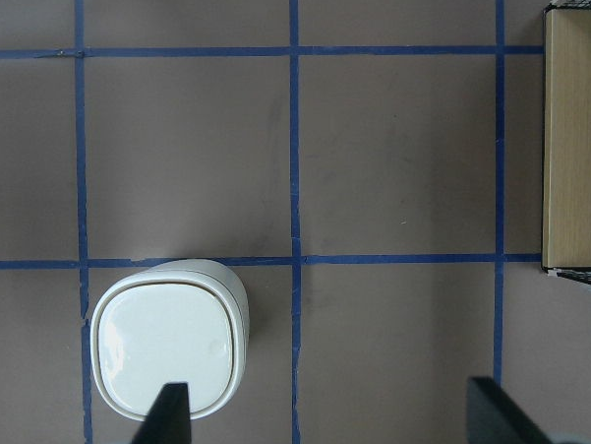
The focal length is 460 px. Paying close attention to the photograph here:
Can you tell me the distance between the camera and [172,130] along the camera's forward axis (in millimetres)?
511

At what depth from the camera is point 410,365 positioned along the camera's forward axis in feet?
1.745

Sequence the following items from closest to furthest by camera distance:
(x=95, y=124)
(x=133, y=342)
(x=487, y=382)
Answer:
1. (x=487, y=382)
2. (x=133, y=342)
3. (x=95, y=124)

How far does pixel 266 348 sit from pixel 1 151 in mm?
371

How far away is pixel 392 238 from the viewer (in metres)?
0.524

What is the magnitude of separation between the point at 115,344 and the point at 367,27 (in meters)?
0.415

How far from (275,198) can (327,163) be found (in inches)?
2.78

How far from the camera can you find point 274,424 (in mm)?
531

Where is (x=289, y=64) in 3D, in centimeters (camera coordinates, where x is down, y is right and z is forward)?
(-17.5, -0.7, 51.0)

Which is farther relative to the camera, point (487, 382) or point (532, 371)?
point (532, 371)

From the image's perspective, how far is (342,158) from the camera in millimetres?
517

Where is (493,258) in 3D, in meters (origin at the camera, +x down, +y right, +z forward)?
(0.042, 0.227, 0.527)

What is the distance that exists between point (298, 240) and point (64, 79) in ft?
1.036

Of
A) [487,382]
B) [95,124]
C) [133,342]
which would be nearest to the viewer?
[487,382]

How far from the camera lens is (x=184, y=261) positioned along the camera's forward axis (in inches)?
19.54

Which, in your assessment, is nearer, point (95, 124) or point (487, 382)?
point (487, 382)

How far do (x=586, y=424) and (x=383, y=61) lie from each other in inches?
19.22

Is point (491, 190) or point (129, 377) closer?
point (129, 377)

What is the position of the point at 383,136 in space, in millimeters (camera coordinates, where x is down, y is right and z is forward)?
(-96, 99, 517)

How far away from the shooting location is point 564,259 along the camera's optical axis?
0.517m

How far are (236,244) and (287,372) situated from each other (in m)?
0.160

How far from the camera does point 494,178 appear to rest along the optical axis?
522 mm

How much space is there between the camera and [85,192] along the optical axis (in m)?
0.512
